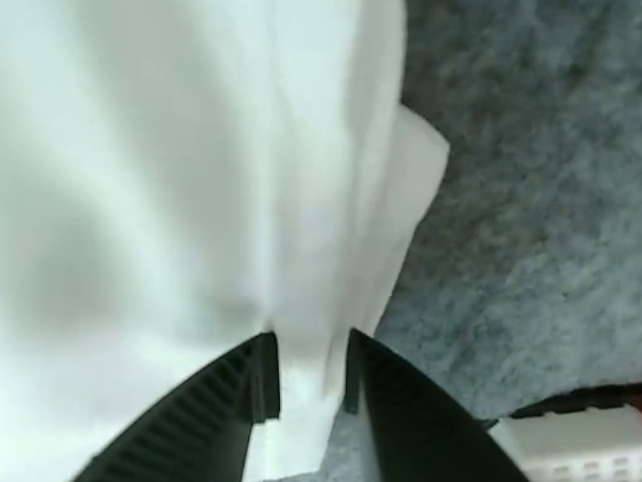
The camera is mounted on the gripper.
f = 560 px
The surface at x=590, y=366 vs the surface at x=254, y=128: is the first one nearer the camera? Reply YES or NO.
NO
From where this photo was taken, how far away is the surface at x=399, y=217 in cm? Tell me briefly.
Its depth is about 10.6 cm.
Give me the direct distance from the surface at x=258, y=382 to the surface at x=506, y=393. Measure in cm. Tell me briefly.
About 8.0 cm, straight-line.
